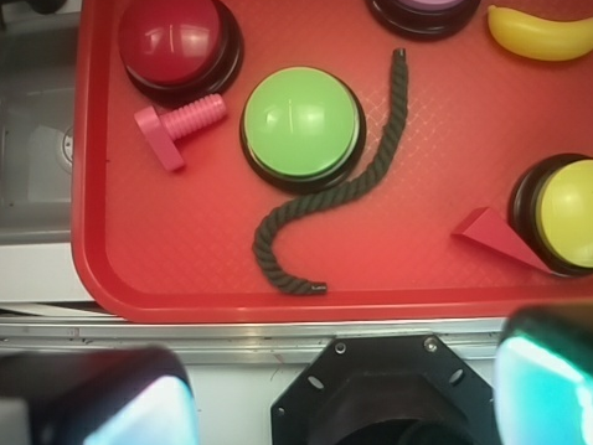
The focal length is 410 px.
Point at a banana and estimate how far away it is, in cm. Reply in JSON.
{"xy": [530, 36], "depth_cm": 28.3}
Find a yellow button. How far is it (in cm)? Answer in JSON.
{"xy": [588, 201], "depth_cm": 25.6}
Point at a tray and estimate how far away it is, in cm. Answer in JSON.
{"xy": [161, 241], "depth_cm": 28.9}
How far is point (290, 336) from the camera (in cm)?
28.7
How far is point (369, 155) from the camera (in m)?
0.295
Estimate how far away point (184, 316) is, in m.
0.280
